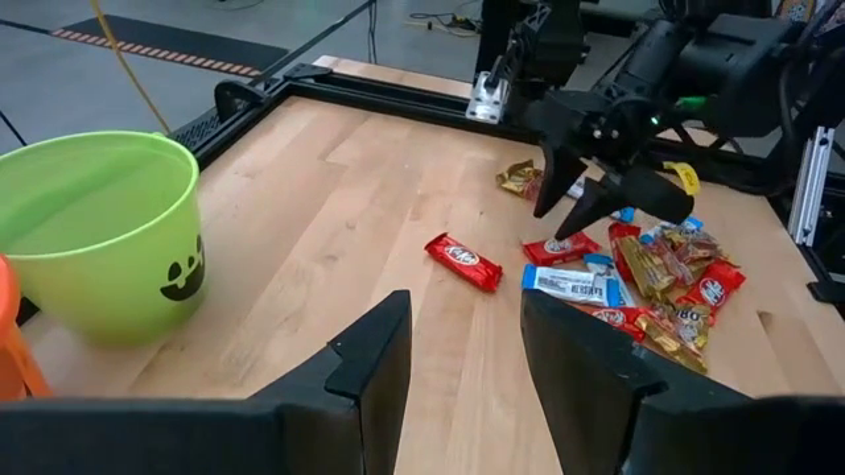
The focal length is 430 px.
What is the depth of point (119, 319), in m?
0.310
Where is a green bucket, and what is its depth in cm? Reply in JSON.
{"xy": [93, 206], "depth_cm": 35.7}
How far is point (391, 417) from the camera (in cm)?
8.1
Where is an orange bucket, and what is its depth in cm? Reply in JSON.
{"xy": [28, 375], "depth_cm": 23.1}
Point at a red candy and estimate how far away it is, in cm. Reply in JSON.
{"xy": [450, 252], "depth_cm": 43.3}
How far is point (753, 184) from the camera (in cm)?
60.1
